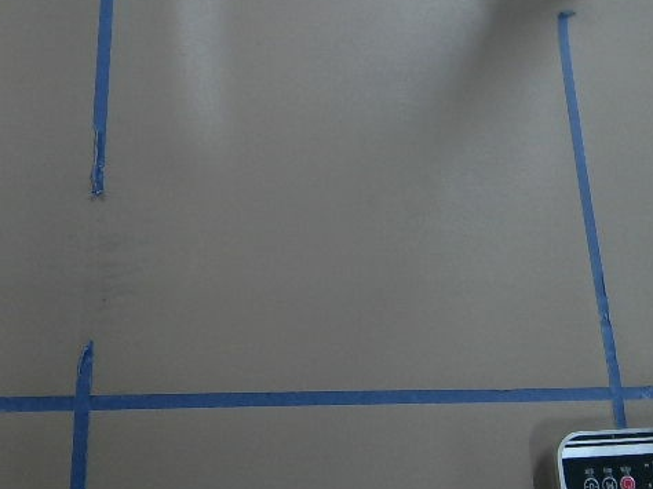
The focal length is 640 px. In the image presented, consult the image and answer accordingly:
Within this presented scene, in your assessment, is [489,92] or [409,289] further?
[489,92]

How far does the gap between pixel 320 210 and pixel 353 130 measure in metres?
0.075

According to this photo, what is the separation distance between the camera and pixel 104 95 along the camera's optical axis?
1.594 feet

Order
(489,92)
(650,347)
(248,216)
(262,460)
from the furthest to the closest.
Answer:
(489,92)
(650,347)
(248,216)
(262,460)

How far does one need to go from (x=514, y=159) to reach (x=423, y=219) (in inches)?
4.00

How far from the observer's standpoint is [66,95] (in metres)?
0.480

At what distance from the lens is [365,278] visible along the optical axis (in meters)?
0.489

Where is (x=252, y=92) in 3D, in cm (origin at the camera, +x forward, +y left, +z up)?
(51.3, 5.9, 12.0)

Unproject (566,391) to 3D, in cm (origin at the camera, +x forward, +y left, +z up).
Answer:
(49.7, -18.6, -11.4)

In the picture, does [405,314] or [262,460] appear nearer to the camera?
[262,460]

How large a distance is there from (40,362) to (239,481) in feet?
0.511

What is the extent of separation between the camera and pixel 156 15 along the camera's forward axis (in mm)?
514

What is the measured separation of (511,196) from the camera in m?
0.536

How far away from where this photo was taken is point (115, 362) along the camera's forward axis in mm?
433

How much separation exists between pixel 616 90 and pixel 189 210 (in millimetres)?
397

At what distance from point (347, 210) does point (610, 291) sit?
22.8cm

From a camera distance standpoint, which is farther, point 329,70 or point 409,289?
point 329,70

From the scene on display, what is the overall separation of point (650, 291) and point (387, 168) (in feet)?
0.796

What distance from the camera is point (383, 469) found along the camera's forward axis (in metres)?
0.451

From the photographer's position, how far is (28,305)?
16.99 inches

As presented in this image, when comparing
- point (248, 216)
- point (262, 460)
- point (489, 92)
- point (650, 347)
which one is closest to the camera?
point (262, 460)

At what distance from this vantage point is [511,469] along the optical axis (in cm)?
47.0

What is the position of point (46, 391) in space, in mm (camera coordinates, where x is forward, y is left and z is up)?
(418, 187, -98)
